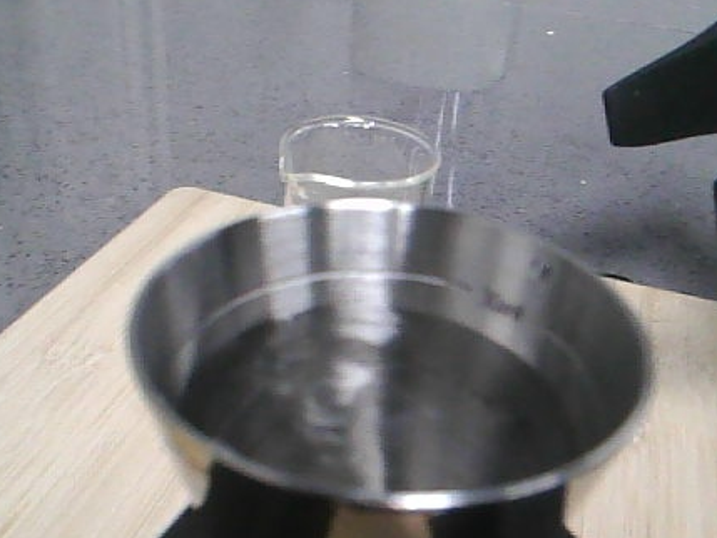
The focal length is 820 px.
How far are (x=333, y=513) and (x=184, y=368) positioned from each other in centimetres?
3.2

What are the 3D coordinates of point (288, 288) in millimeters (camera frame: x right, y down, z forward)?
(-8, 2, 94)

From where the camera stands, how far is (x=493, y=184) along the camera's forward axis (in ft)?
1.375

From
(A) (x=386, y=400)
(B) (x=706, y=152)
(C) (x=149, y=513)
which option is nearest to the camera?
(A) (x=386, y=400)

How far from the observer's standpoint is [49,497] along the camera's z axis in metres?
0.207

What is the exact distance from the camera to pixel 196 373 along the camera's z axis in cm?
8.8

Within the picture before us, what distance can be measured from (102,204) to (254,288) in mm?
297

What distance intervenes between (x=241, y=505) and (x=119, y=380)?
191mm

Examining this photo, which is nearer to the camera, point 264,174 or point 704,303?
point 704,303

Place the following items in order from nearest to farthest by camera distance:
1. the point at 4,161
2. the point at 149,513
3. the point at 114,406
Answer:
the point at 149,513 → the point at 114,406 → the point at 4,161

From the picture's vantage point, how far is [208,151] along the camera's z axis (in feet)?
1.399

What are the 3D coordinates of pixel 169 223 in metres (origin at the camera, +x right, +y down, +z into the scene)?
(-0.074, -0.018, 0.324)

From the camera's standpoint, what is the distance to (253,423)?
0.096 metres

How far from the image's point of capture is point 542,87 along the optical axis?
0.550 metres

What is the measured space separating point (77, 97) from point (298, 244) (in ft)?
1.376

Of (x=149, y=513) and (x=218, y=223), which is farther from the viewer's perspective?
(x=218, y=223)

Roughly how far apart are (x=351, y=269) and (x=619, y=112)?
218 millimetres

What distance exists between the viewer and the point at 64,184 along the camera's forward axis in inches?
15.06

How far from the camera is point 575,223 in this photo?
391 mm

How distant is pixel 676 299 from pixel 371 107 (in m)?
0.244

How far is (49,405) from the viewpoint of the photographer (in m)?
0.234

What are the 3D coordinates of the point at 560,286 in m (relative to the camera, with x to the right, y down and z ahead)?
(0.021, 0.002, 0.087)

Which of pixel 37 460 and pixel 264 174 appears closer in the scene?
pixel 37 460
